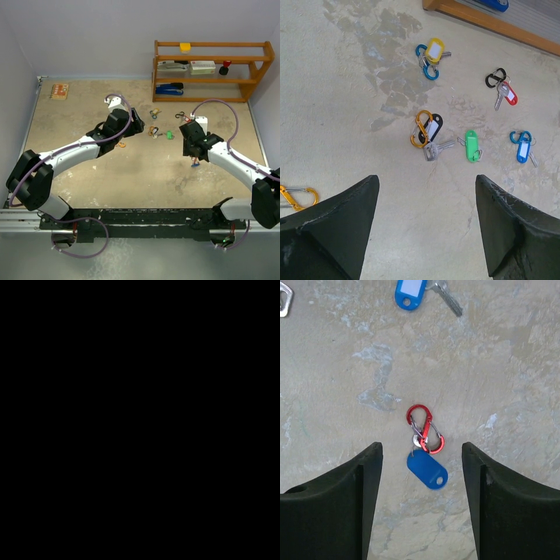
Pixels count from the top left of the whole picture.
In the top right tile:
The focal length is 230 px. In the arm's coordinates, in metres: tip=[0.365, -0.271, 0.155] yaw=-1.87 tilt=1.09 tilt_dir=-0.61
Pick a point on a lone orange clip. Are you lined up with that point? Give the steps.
Lone orange clip: at (285, 198)
Where the gripper would land if it went straight down: (370, 180)
Gap right in the image ≈ -0.083 m
Gap up in the image ≈ -0.017 m
Image right, in the arm's axes = (cos(yaw), sin(yaw)) = (cos(-1.87), sin(-1.87)) = (-0.295, -0.956)
Image up, in the arm's axes = (-sin(yaw), cos(yaw)) = (0.956, -0.295)
Move = gap right × image right + gap up × image up = -0.083 × (-0.295, -0.956) + (-0.017) × (0.956, -0.295) = (0.008, 0.084) m
Target = tip + move = (0.365, -0.271) + (0.008, 0.084) = (0.373, -0.187) m
Length of the move = √(0.008² + 0.084²) = 0.084 m
Lined up (within 0.02 m)? 0.084 ≥ 0.02, so no
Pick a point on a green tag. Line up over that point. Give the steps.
Green tag: at (470, 146)
Where the gripper would land if it went straight down: (370, 180)
Gap right in the image ≈ 0.145 m
Gap up in the image ≈ 0.051 m
Image right, in the arm's axes = (cos(yaw), sin(yaw)) = (cos(-1.87), sin(-1.87)) = (-0.295, -0.956)
Image up, in the arm's axes = (-sin(yaw), cos(yaw)) = (0.956, -0.295)
Move = gap right × image right + gap up × image up = 0.145 × (-0.295, -0.956) + 0.051 × (0.956, -0.295) = (0.006, -0.154) m
Target = tip + move = (0.365, -0.271) + (0.006, -0.154) = (0.371, -0.425) m
Length of the move = √(0.006² + (-0.154)²) = 0.154 m
Lined up before the move (within 0.02 m)? 0.154 ≥ 0.02, so no
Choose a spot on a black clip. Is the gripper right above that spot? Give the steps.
Black clip: at (496, 78)
Where the gripper would land if it went straight down: (370, 180)
Gap right in the image ≈ 0.200 m
Gap up in the image ≈ 0.172 m
Image right, in the arm's axes = (cos(yaw), sin(yaw)) = (cos(-1.87), sin(-1.87)) = (-0.295, -0.956)
Image up, in the arm's axes = (-sin(yaw), cos(yaw)) = (0.956, -0.295)
Move = gap right × image right + gap up × image up = 0.200 × (-0.295, -0.956) + 0.172 × (0.956, -0.295) = (0.105, -0.242) m
Target = tip + move = (0.365, -0.271) + (0.105, -0.242) = (0.470, -0.513) m
Length of the move = √(0.105² + (-0.242)²) = 0.264 m
Lined up (within 0.02 m)? 0.264 ≥ 0.02, so no
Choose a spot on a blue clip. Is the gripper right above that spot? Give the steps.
Blue clip: at (522, 148)
Where the gripper would land if it went straight down: (370, 180)
Gap right in the image ≈ 0.262 m
Gap up in the image ≈ 0.056 m
Image right, in the arm's axes = (cos(yaw), sin(yaw)) = (cos(-1.87), sin(-1.87)) = (-0.295, -0.956)
Image up, in the arm's axes = (-sin(yaw), cos(yaw)) = (0.956, -0.295)
Move = gap right × image right + gap up × image up = 0.262 × (-0.295, -0.956) + 0.056 × (0.956, -0.295) = (-0.024, -0.267) m
Target = tip + move = (0.365, -0.271) + (-0.024, -0.267) = (0.341, -0.538) m
Length of the move = √((-0.024)² + (-0.267)²) = 0.268 m
Lined up (within 0.02 m)? 0.268 ≥ 0.02, so no
